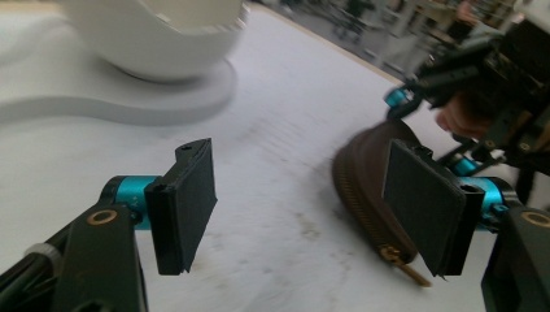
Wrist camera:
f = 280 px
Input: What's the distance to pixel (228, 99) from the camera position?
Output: 26.0cm.
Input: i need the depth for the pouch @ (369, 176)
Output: 19.2cm.
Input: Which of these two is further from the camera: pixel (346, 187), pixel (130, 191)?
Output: Pixel (346, 187).
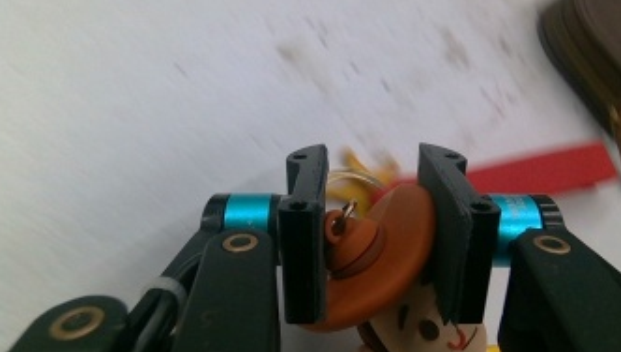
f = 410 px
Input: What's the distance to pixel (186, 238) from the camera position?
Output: 11.6cm.
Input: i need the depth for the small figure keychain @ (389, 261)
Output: 8.6cm.
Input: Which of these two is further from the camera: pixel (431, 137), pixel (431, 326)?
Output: Pixel (431, 137).
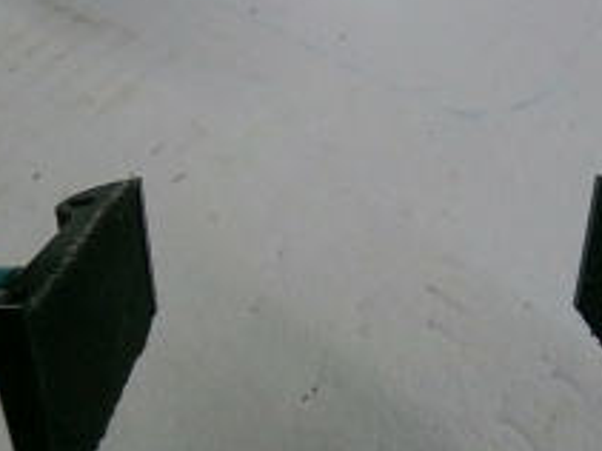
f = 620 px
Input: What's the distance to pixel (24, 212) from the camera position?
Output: 18.5cm.
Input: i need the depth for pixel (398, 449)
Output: 14.1cm.
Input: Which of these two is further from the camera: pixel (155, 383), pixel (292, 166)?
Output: Pixel (292, 166).
